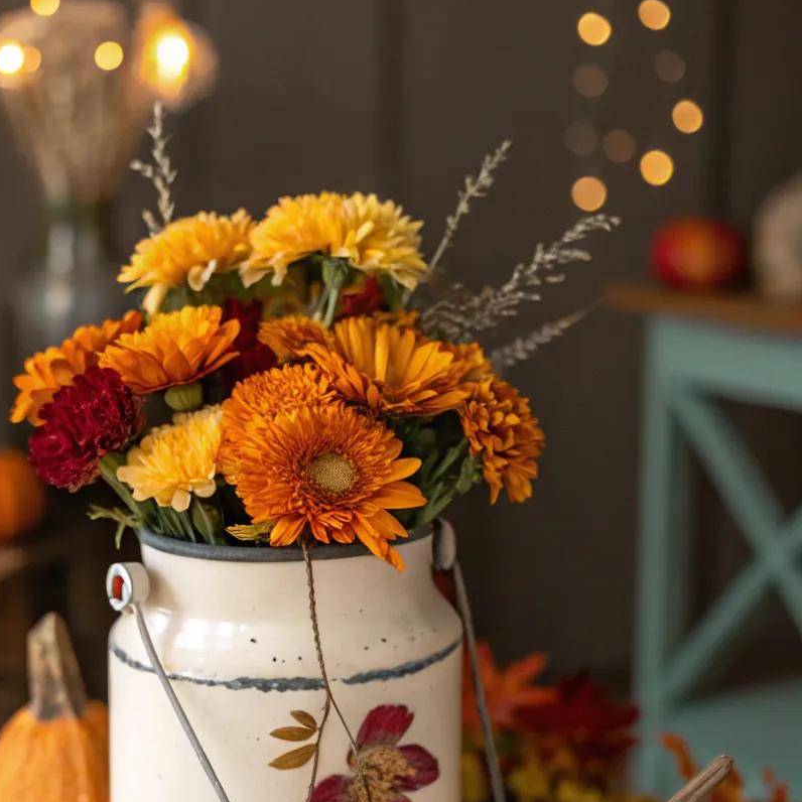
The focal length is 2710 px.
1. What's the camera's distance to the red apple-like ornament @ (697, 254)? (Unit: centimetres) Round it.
277 cm.
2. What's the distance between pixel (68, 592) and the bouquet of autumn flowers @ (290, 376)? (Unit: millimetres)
1768 mm.
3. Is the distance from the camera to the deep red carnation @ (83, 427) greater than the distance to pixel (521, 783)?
Nope.
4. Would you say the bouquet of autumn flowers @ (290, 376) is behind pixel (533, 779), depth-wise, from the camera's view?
Nope.
